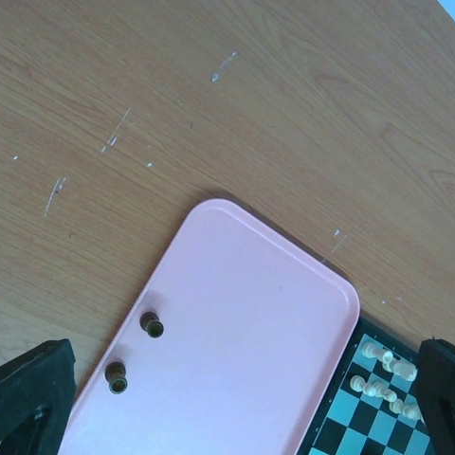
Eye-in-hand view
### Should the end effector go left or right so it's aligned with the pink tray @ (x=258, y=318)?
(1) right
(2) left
1

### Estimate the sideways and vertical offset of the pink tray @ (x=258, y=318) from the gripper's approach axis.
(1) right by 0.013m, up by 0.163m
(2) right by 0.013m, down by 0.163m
2

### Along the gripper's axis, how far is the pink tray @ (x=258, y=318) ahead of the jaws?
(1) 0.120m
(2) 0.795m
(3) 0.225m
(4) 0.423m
3

